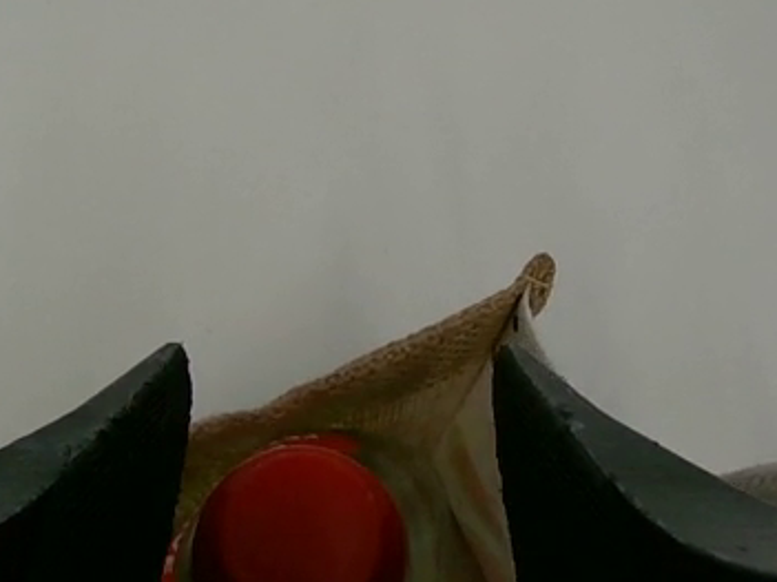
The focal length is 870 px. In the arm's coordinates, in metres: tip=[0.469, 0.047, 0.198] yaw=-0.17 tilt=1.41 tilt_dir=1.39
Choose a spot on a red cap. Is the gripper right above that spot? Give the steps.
Red cap: at (299, 536)
Going straight down, the gripper lands at: (319, 561)
Gap right in the picture ≈ -0.006 m
Gap up in the picture ≈ -0.032 m, ignoring height (the point only appears above the landing spot because of the viewpoint)
Picture right, in the arm's axes = (cos(yaw), sin(yaw)) = (cos(-0.17), sin(-0.17)) = (0.986, -0.169)
Picture up, in the arm's axes = (-sin(yaw), cos(yaw)) = (0.169, 0.986)
Move = gap right × picture right + gap up × picture up = -0.006 × (0.986, -0.169) + (-0.032) × (0.169, 0.986) = (-0.011, -0.031) m
Target = tip + move = (0.469, 0.047) + (-0.011, -0.031) = (0.458, 0.016) m
Length of the move = √((-0.011)² + (-0.031)²) = 0.033 m
Lined up (within 0.02 m)? 0.033 ≥ 0.02, so no
